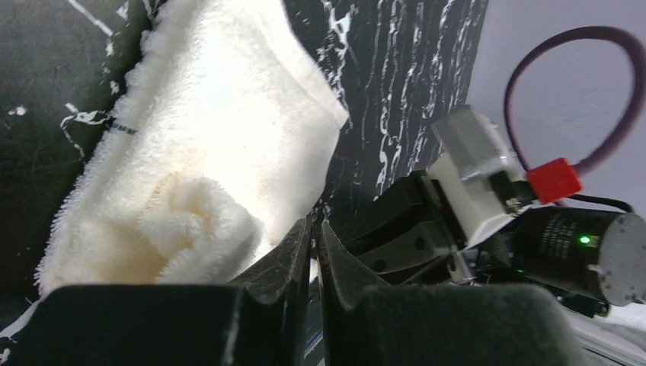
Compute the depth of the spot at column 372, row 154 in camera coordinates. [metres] It's roughly 0.362 m from the lens.
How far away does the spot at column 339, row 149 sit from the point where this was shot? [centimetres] Approximately 29.7 cm.
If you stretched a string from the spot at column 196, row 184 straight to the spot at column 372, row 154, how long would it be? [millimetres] 241 mm or so.
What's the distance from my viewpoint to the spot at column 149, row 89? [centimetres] Somewhere near 13.8 cm.
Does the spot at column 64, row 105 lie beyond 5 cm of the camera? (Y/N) Y
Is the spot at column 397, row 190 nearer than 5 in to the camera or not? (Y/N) N
